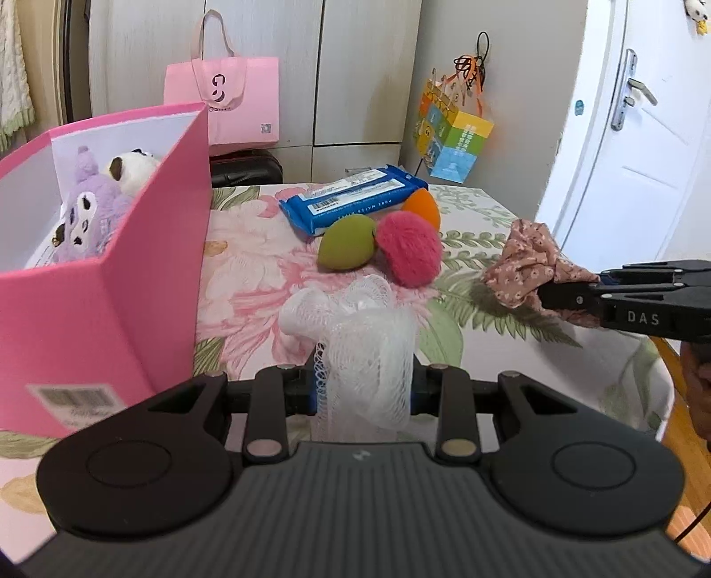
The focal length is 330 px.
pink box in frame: Yes.
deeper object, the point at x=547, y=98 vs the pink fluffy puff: The point at x=547, y=98.
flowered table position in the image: x=249, y=248
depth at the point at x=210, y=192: 12.9 in.
